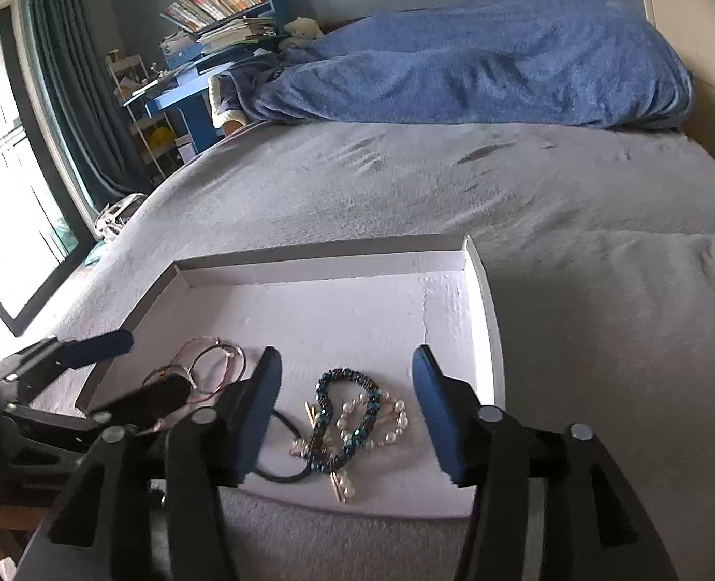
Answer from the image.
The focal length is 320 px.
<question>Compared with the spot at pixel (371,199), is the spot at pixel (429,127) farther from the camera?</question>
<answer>Yes</answer>
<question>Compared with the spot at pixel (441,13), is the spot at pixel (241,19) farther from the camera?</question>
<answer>Yes</answer>
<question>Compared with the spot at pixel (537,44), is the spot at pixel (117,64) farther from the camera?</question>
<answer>Yes</answer>
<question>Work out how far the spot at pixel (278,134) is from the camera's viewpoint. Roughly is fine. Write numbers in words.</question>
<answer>Seventy-six centimetres</answer>
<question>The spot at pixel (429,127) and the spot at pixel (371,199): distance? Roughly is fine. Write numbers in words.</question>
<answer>Thirty-eight centimetres</answer>
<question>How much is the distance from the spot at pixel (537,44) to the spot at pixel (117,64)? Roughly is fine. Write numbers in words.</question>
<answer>Two hundred twenty centimetres</answer>
